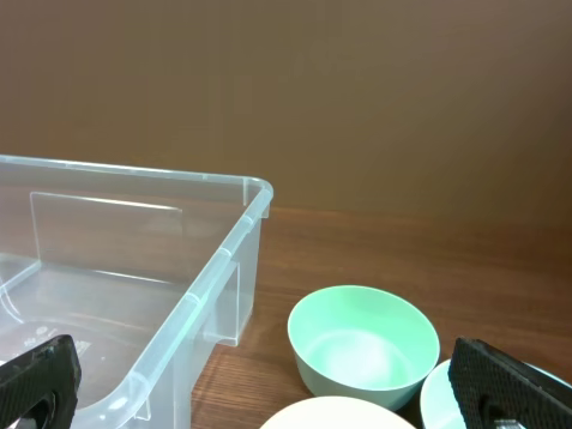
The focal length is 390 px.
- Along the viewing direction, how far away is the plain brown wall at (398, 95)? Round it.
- About 0.55 meters.
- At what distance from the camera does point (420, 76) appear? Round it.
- It's roughly 0.54 meters from the lens.
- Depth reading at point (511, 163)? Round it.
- 0.57 meters, roughly.
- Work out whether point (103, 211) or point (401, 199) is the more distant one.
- Looks like point (401, 199).
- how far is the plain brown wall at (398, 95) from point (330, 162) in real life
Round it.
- Looks like 0.14 meters.
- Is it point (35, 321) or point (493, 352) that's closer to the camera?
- Going with point (493, 352).
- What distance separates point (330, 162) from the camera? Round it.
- I'd estimate 0.60 meters.
